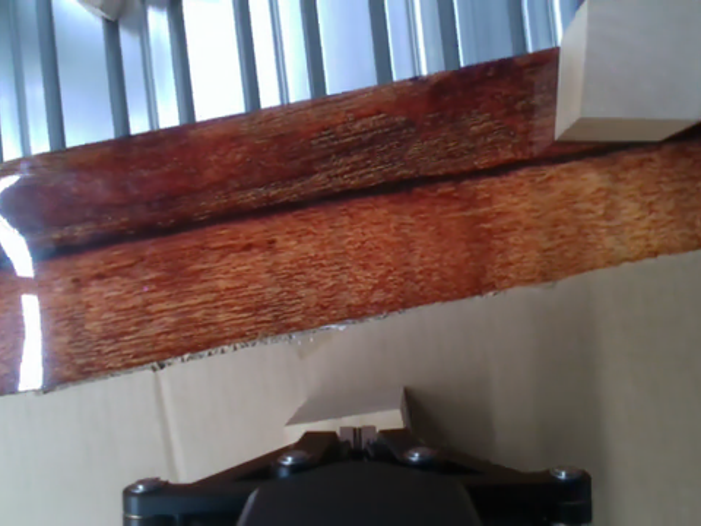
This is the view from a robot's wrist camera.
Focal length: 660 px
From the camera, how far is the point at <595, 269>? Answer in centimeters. ~37.4 centimeters
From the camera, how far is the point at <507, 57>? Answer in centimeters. ~38.2 centimeters
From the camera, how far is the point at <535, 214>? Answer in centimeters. ~37.8 centimeters
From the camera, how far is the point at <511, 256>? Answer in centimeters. ~37.9 centimeters
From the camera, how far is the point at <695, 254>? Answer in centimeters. ~36.6 centimeters
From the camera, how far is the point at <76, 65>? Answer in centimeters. ~40.3 centimeters
